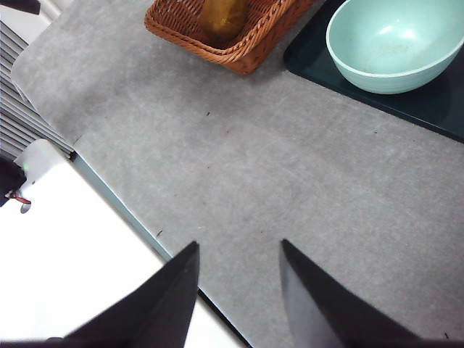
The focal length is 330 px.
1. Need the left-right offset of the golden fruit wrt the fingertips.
18 mm left
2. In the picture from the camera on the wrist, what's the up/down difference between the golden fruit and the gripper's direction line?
104 mm up
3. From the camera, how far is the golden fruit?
Approximately 404 mm
